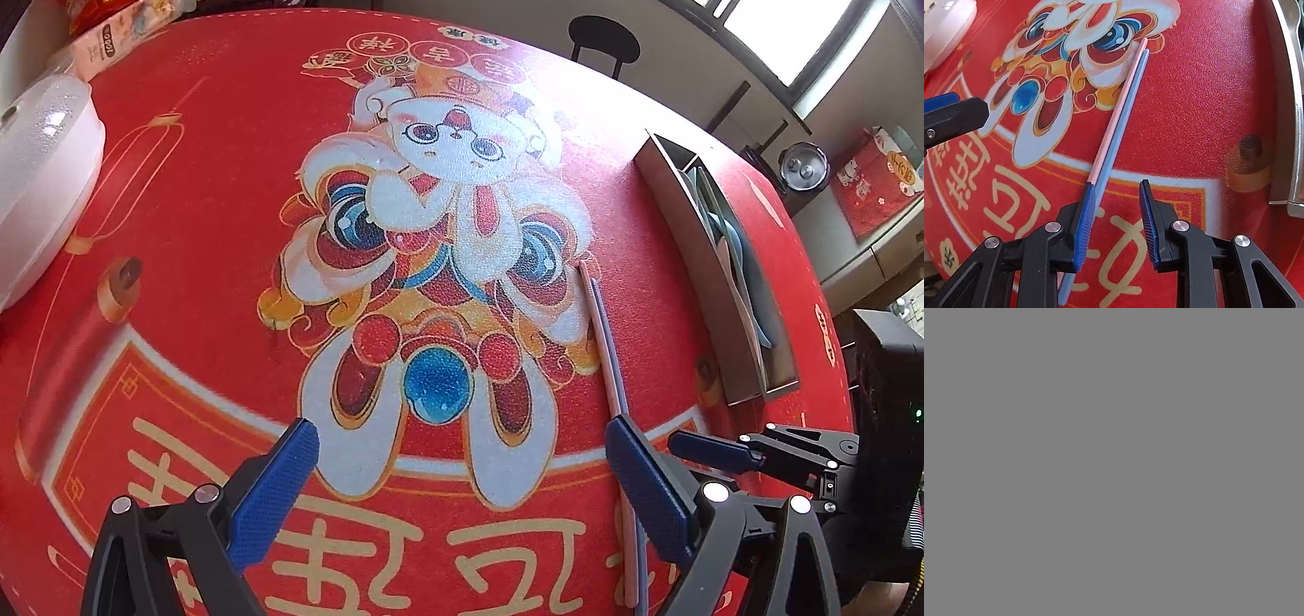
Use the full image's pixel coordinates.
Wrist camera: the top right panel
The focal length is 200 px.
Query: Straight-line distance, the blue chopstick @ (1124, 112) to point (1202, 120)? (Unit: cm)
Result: 6.0 centimetres.
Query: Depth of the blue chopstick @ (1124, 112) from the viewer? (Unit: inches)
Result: 6.0 inches.
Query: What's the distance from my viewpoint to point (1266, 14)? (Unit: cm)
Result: 13.4 centimetres.
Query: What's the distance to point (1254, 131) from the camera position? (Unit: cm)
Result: 12.6 centimetres.
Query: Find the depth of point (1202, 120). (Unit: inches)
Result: 5.4 inches.
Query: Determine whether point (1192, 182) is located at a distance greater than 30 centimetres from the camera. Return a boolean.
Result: False
